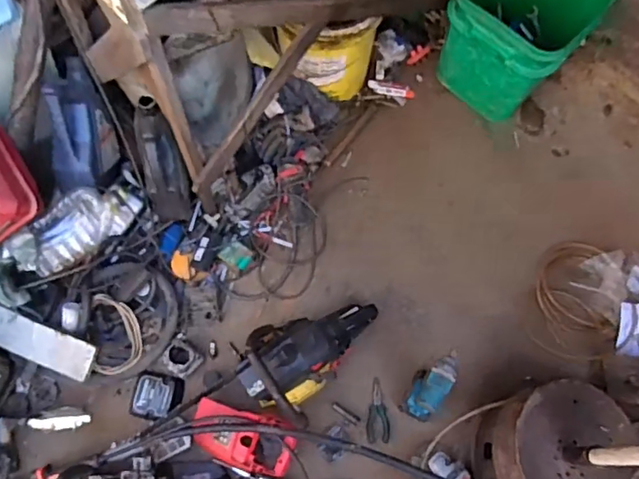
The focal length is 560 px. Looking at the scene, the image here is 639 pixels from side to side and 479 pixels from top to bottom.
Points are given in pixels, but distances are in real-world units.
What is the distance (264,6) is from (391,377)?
0.90 metres

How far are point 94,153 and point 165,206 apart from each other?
8.31 inches

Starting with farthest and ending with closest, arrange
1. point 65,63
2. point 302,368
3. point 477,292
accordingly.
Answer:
point 477,292
point 65,63
point 302,368

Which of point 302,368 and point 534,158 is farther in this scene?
point 534,158

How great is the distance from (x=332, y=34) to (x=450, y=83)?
1.357 ft

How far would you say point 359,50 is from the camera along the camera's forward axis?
1467 millimetres

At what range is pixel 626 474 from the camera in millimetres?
1181

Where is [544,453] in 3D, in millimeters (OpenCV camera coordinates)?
(482, 461, 1165)

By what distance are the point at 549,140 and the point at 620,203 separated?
0.26 metres

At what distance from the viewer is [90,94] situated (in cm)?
133.1

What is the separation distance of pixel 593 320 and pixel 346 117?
2.809 ft

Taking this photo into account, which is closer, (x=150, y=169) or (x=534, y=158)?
(x=150, y=169)

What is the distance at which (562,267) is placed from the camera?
146.4cm

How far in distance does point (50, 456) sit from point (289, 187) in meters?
0.92

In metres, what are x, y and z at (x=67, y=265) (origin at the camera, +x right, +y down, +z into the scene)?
(-0.628, 0.068, 1.360)

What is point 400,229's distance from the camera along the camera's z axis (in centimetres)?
153.7

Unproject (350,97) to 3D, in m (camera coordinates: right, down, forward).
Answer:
(0.084, -0.386, 1.592)

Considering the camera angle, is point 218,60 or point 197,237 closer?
point 218,60

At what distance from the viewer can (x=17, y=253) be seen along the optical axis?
125.6 cm

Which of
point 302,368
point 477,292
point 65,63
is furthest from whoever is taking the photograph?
point 477,292

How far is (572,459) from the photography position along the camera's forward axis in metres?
1.18

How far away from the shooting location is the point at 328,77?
152.0 centimetres

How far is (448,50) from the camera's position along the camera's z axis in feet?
5.10
